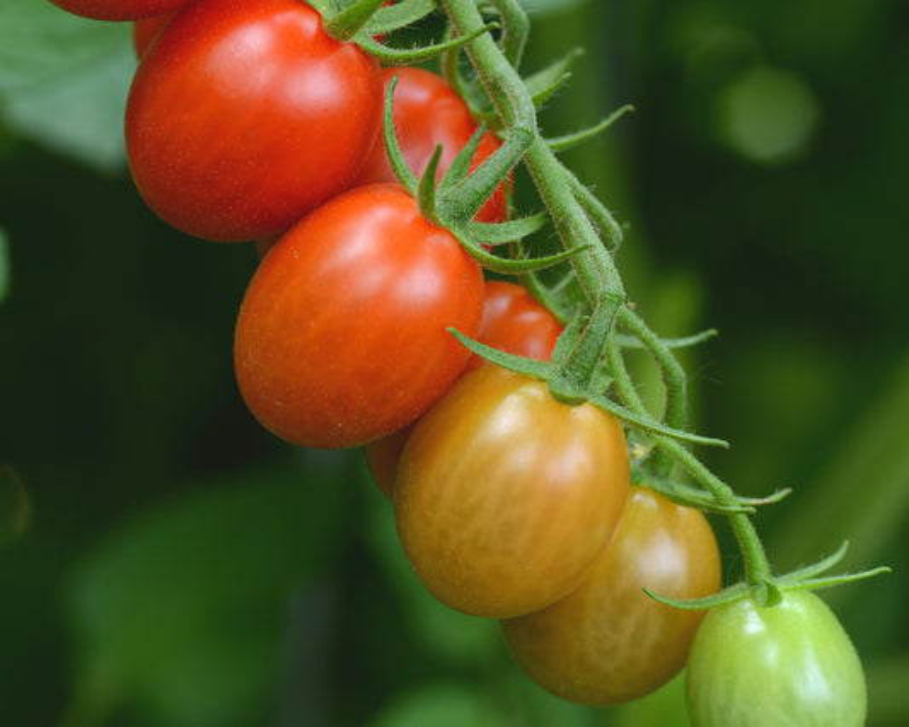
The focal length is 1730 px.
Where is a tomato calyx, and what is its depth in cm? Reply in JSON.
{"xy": [469, 197], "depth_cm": 21.4}
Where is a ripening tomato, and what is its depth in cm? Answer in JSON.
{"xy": [353, 321], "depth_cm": 21.2}
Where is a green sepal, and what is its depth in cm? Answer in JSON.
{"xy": [698, 494], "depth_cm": 23.0}
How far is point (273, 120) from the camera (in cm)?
21.4
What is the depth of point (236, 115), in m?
0.214
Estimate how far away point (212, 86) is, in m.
0.214
